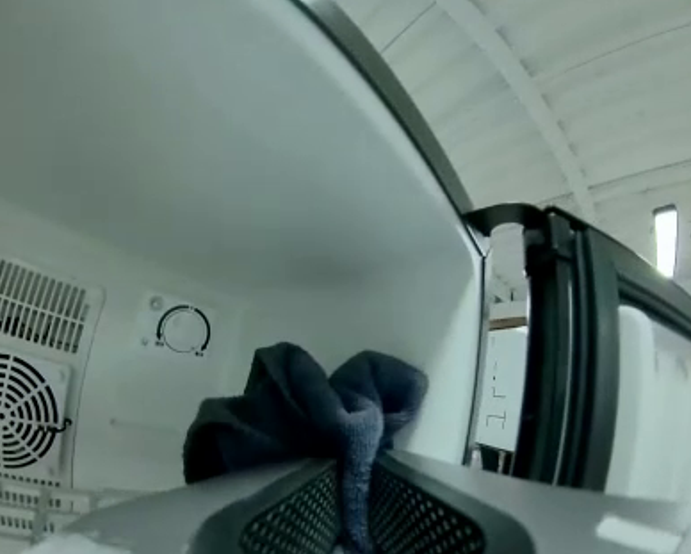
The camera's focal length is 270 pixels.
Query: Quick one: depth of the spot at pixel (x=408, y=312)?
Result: About 136 millimetres
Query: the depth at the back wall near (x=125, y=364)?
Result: About 165 millimetres
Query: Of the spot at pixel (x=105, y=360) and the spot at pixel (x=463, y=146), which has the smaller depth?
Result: The spot at pixel (x=105, y=360)
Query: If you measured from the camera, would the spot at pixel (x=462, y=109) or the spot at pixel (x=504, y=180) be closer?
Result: The spot at pixel (x=462, y=109)
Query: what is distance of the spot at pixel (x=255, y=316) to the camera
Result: About 230 millimetres
